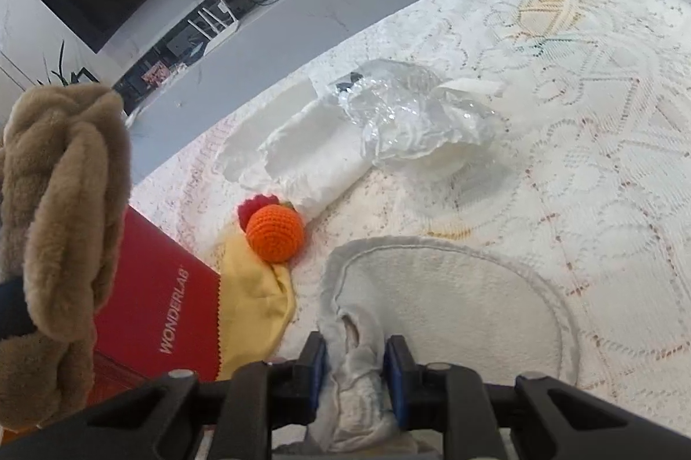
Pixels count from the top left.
- If a robot wrongly reported which side of the plush at <55, 223> the orange knitted ball at <276, 234> is on, what did it report, right or left?
- Left.
- Would turning the camera to the left make the red box at <157, 310> drift toward the edge of the frame?
- No.
- Suppose the lens faces south horizontally: is the plush at <55, 223> more to the west or east of the image centre?
- East.
